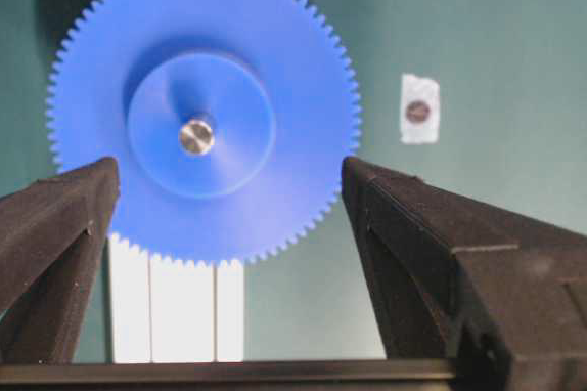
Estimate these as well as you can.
the shaft width across:
1.3 cm
